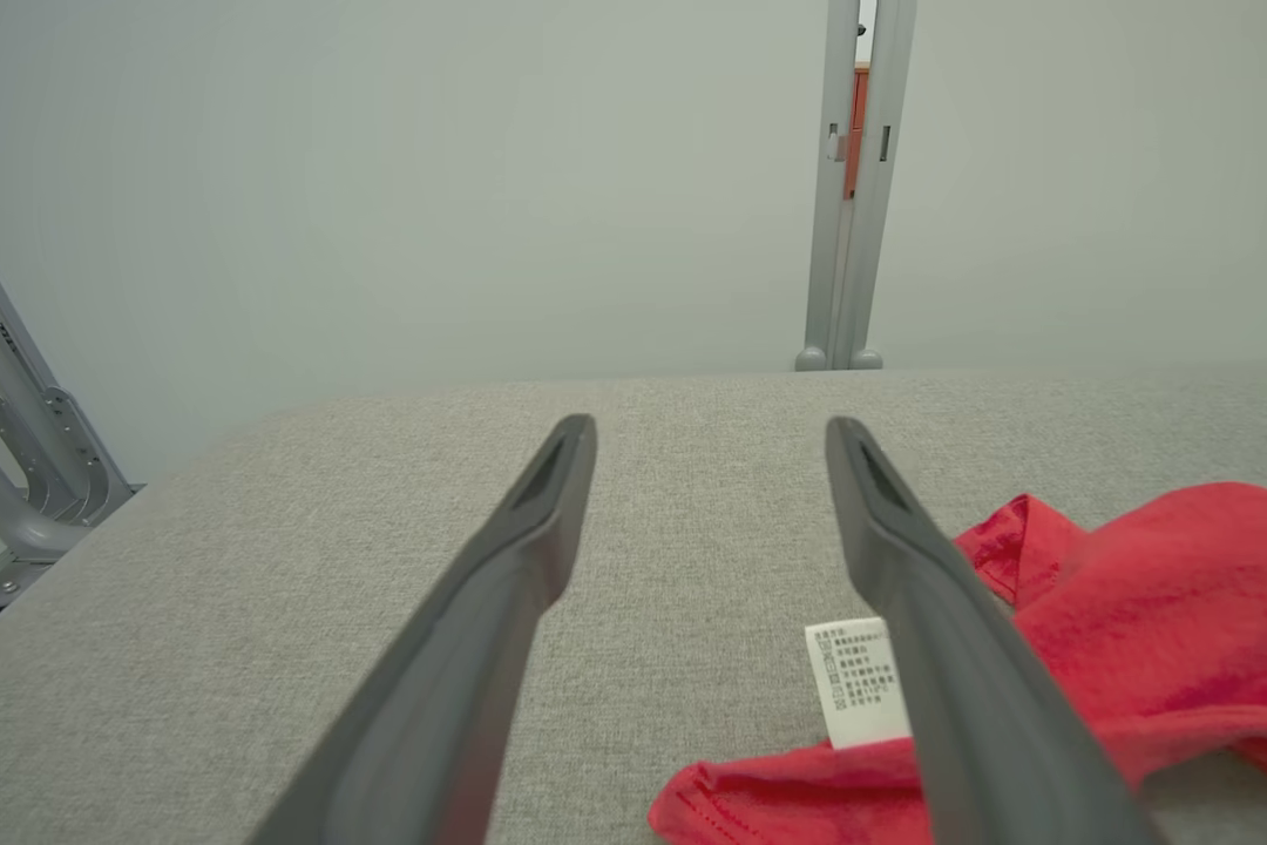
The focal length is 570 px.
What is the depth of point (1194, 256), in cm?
67.3
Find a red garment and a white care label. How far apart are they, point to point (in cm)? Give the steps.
Red garment: at (1233, 617), depth: about 15.1 cm
White care label: at (847, 647), depth: about 15.7 cm
Gap across the image: about 10.6 cm
Depth gap = 15.7 - 15.1 = 0.6 cm
Distance = sqrt(gap across the image^2 + depth gap^2) = sqrt(10.6^2 + 0.6^2) = 10.6 cm
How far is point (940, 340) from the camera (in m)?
0.73
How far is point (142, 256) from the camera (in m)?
0.65
